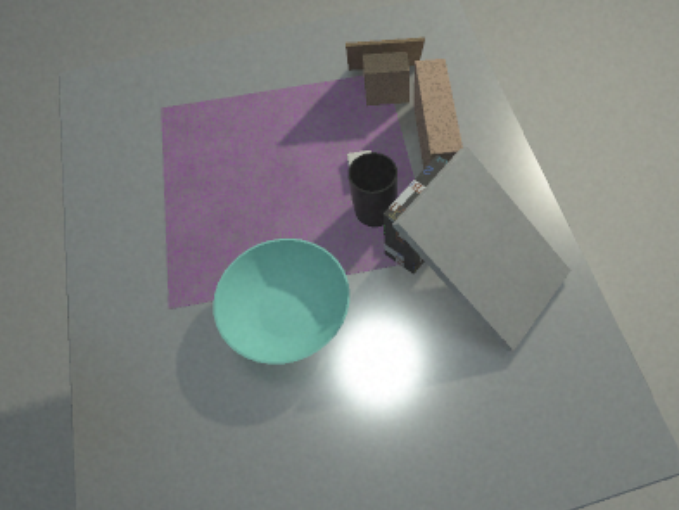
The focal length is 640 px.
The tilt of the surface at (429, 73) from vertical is 90°.
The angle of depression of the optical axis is 62°.
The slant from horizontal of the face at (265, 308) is 1°.
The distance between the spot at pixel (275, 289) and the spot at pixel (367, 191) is 195 mm.
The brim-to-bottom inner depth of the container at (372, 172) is 91 mm.
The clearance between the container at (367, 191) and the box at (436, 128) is 48 mm.
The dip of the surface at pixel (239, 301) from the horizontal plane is 43°.
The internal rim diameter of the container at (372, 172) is 60 mm.
